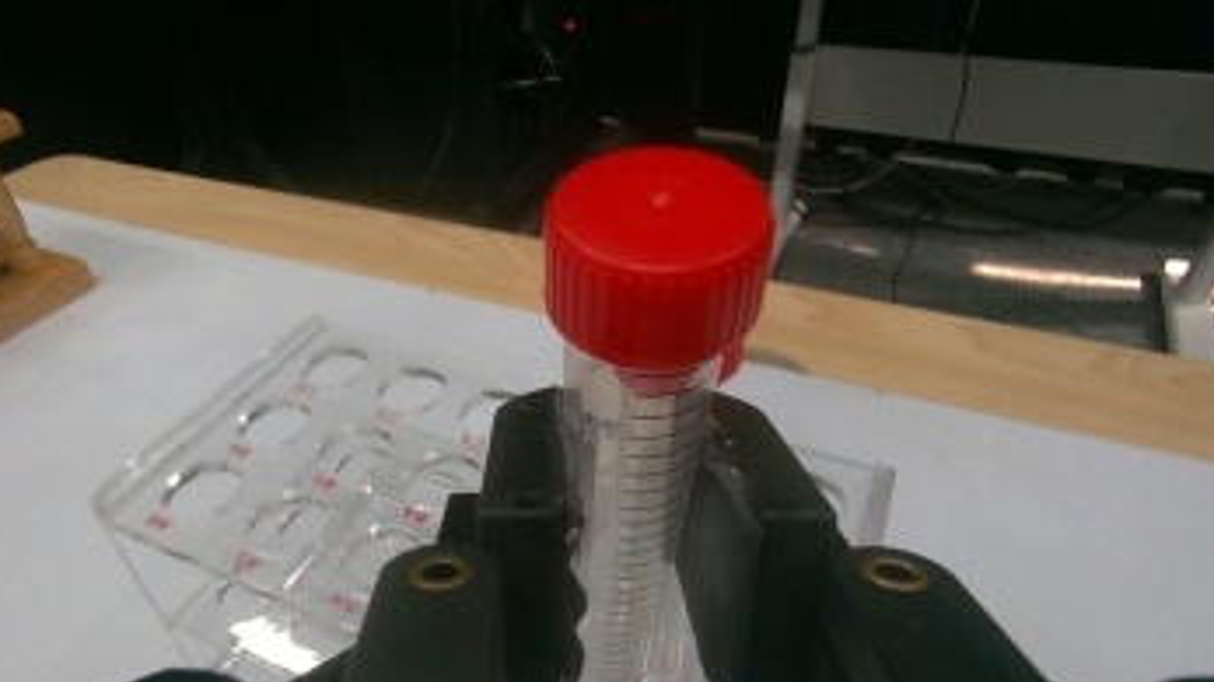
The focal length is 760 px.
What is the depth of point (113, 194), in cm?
51.0
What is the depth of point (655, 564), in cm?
8.8
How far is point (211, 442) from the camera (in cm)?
17.7
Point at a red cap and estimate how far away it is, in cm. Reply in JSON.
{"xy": [659, 225], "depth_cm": 5.4}
